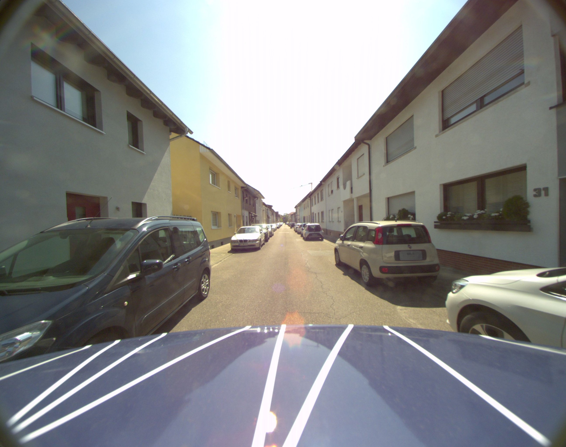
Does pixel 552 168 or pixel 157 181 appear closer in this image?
pixel 552 168

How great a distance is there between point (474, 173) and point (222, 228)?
1344 centimetres

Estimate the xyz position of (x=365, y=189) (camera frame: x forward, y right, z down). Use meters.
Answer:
(11.85, 4.86, -2.18)

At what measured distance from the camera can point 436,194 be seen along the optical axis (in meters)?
6.28

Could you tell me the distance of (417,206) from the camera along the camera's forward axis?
7.16 m

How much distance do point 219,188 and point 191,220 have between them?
426 centimetres

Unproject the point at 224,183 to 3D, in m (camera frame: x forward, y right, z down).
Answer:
(15.49, -4.64, -3.27)

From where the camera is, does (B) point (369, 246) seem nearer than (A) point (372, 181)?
Yes

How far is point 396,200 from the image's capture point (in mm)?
8826

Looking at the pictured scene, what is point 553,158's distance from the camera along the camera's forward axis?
3.56 m

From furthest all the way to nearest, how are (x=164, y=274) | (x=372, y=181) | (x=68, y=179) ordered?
(x=372, y=181)
(x=68, y=179)
(x=164, y=274)

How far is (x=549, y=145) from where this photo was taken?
3.60 m

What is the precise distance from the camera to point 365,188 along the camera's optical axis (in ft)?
39.0

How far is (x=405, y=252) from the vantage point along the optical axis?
4.26 metres

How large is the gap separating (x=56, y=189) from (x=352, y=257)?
275 inches

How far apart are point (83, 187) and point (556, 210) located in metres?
9.77

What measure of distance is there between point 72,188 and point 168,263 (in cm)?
363

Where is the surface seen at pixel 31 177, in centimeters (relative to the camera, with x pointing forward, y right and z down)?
(379, -482, -93)

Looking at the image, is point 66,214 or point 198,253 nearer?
point 198,253

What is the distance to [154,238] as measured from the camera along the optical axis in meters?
2.92

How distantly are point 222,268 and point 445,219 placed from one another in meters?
7.71

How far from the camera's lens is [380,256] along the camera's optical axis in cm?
427

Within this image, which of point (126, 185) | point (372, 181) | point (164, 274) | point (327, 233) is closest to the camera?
point (164, 274)
